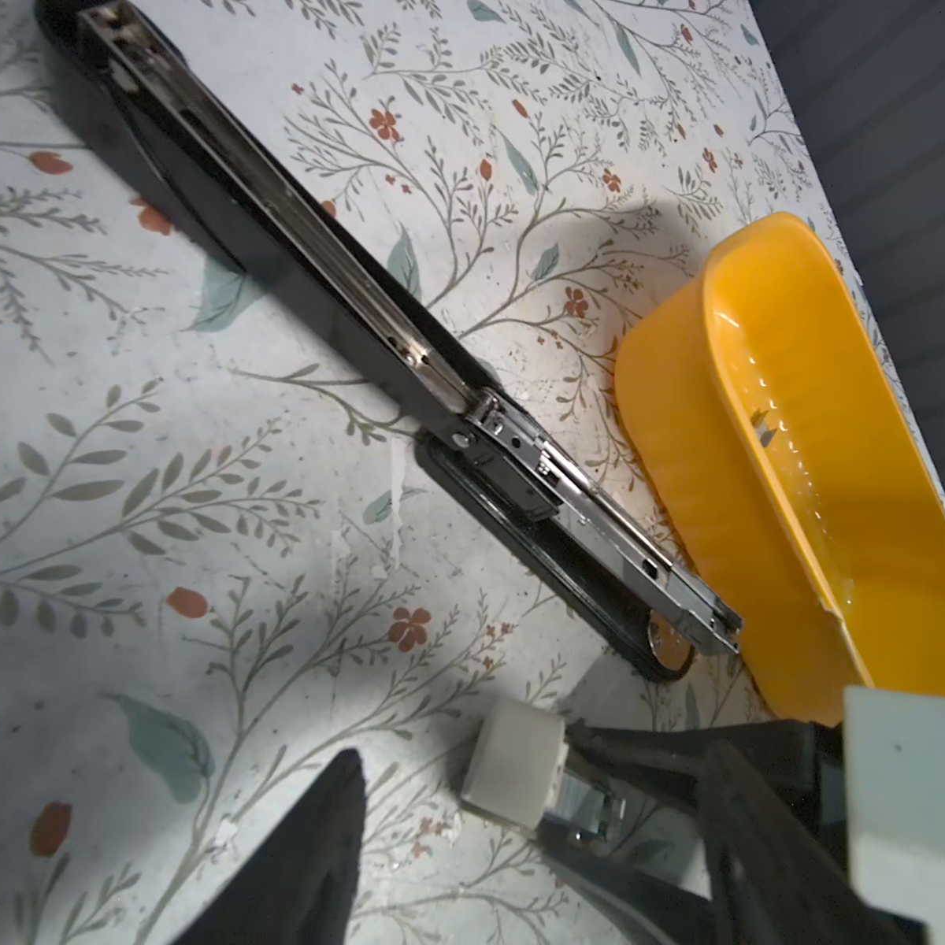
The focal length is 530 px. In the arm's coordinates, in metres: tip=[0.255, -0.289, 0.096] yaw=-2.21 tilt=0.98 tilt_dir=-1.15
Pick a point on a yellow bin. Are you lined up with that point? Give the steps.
Yellow bin: pixel (770, 346)
Where the gripper would land if lowered vertically: (362, 739)
Offset right in the picture ≈ 0.228 m
Offset up in the picture ≈ 0.194 m
Picture right, in the arm's axes = (cos(yaw), sin(yaw)) = (cos(-2.21), sin(-2.21)) = (-0.597, -0.803)
Picture up, in the arm's axes = (-sin(yaw), cos(yaw)) = (0.803, -0.597)
Move = offset right × picture right + offset up × picture up = 0.228 × (-0.597, -0.803) + 0.194 × (0.803, -0.597) = (0.020, -0.299) m
Goal = tip + move = (0.255, -0.289) + (0.020, -0.299) = (0.275, -0.588) m
Distance to move = √(0.020² + (-0.299)²) = 0.300 m
Lined up (within 0.02 m)? 0.300 ≥ 0.02, so no
